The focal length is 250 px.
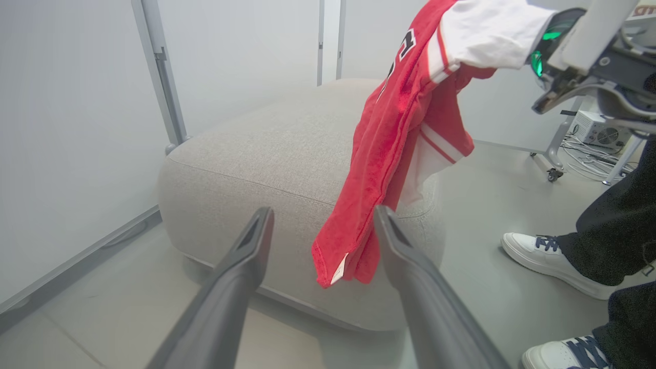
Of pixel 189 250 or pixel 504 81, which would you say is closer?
pixel 189 250

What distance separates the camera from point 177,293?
2.010 feet

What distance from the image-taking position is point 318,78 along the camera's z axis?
1.674 meters

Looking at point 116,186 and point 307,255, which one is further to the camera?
point 116,186

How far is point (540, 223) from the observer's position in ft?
2.943

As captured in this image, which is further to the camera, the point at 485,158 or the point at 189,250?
the point at 485,158

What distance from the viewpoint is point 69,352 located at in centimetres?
47.5

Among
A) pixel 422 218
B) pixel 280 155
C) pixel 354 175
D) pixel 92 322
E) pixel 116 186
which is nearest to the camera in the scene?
pixel 354 175

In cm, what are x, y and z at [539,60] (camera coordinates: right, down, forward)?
(14.4, -9.2, 16.2)

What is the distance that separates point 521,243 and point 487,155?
85.2 centimetres

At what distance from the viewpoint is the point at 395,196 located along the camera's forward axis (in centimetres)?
24.2

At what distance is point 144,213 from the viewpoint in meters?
0.750

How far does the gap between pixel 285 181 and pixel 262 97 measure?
89.5 centimetres

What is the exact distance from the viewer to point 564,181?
3.893 ft

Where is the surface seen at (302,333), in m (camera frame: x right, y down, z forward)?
(-0.056, 0.303, 0.543)

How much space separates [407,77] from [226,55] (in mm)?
908

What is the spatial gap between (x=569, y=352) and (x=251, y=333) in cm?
63.6

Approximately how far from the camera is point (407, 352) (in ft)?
1.666

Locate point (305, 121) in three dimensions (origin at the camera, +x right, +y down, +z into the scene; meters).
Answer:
(-0.052, -0.170, 0.571)

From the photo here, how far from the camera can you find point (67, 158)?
53.5cm

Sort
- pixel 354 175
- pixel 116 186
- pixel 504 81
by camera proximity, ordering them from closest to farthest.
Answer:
pixel 354 175, pixel 116 186, pixel 504 81

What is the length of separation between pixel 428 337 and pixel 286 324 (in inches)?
22.77

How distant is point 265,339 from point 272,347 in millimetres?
24
